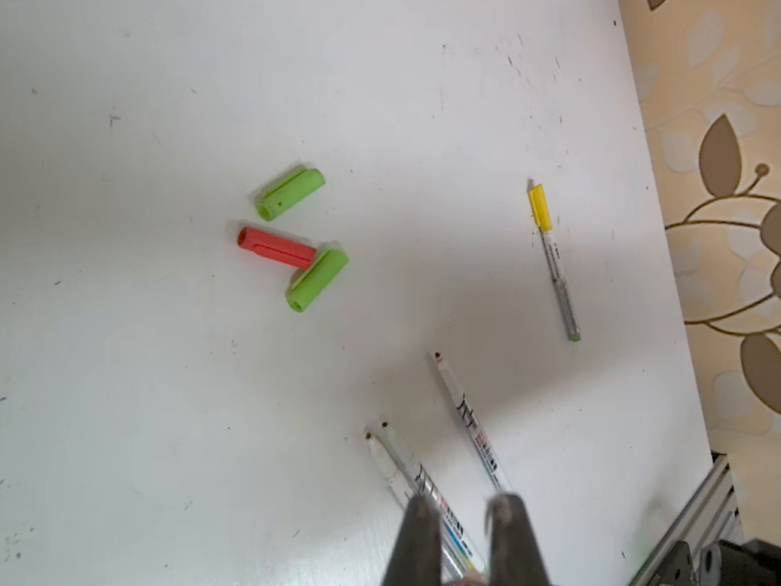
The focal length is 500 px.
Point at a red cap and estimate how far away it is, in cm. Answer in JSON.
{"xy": [269, 246], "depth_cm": 26.3}
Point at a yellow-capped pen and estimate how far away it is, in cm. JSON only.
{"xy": [536, 189], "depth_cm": 45.7}
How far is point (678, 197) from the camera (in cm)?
75.0
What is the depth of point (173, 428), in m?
0.222
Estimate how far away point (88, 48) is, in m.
0.225
